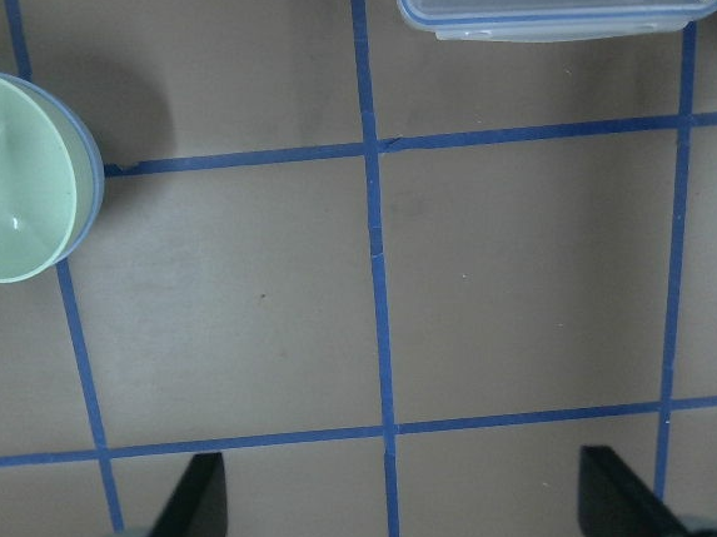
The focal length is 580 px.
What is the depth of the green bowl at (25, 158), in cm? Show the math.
Real span ≈ 12.8 cm
Edge pixels: (27, 83), (27, 277)
Span in the image = 277 − 83 = 194 px
Distance = focal length × real span / span in the image = 580 × 12.8 / 194 = 38.3 cm
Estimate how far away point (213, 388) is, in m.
0.485
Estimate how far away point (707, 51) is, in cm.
42.6
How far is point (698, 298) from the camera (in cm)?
47.3
